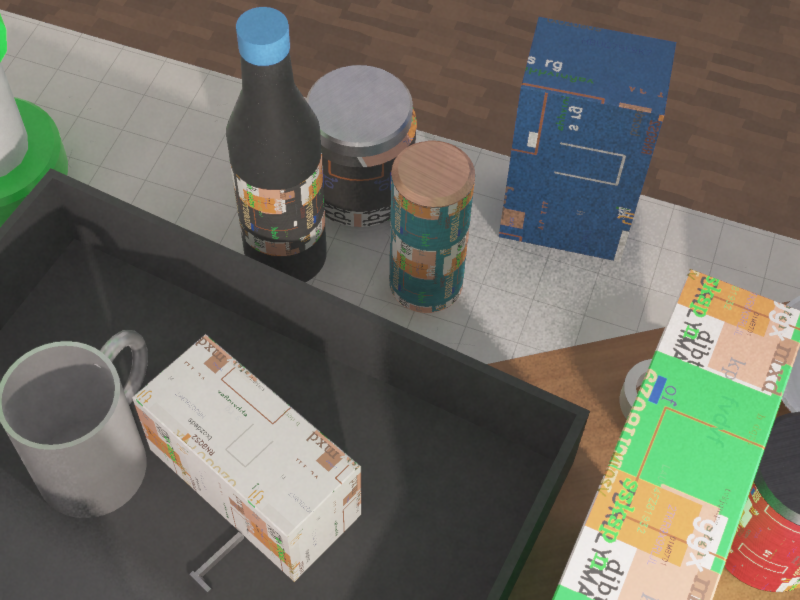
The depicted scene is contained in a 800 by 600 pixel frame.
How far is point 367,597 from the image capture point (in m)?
0.77

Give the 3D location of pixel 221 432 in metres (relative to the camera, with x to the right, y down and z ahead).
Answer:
(-0.107, 0.079, 0.746)

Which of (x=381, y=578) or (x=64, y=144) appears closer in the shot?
(x=381, y=578)

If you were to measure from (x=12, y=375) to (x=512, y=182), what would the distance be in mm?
355

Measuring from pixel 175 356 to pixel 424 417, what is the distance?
17.7cm

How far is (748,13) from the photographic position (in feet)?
6.68

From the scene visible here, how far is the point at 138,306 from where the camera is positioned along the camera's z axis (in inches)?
34.66

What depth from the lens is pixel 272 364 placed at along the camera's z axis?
85.7cm

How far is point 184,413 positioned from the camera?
752mm

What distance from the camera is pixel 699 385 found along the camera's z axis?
0.52 metres

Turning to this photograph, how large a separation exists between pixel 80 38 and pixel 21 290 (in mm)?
255

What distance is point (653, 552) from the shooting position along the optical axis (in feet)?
1.58

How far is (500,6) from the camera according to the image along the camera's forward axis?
2.04 meters

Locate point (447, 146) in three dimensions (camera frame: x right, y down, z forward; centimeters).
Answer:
(3.0, -9.8, 79.5)

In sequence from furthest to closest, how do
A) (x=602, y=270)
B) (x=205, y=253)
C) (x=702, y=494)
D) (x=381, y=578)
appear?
(x=602, y=270), (x=205, y=253), (x=381, y=578), (x=702, y=494)

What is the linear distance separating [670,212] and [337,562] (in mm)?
369

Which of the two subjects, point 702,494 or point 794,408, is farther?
point 794,408
